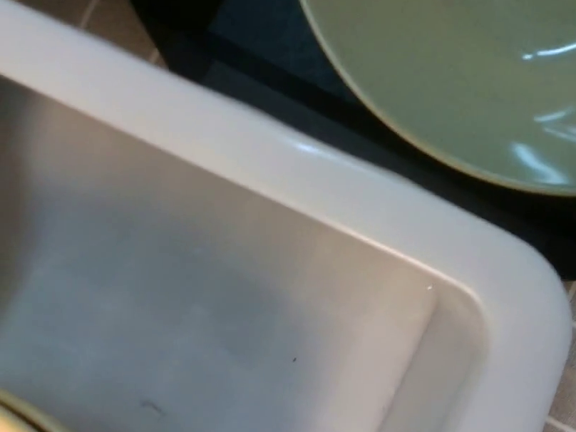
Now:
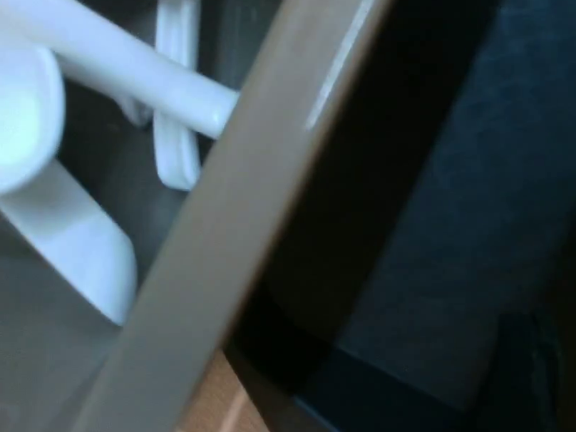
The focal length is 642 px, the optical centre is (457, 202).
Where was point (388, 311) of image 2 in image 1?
[243, 13]
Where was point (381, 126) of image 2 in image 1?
out of view
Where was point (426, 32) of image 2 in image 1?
out of view
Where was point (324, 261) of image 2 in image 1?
out of view
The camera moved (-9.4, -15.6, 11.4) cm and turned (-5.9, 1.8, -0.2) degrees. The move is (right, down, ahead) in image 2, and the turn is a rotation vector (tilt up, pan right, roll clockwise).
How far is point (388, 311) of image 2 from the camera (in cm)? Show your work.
In image 1: (243, 13)
Lens distortion: small
With the camera's turn undone = (243, 13) rotated by (5.9, -1.8, 0.2) degrees = (213, -65)
Disparity in y = -65 - 311 = -376 px
Pixels from centre = -65 - 202 = -267 px
Depth = (focal length × move down - pixels from centre × move ahead) / disparity = (642 × (-15.6) - (-267) × 11.4) / (-376) = (-10015.2 - (-3043.8)) / (-376) = -6971.4 / (-376) = 18.5 cm
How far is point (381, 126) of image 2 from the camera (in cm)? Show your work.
In image 1: out of view, so can't triangulate
Depth ≈ 18.5 cm
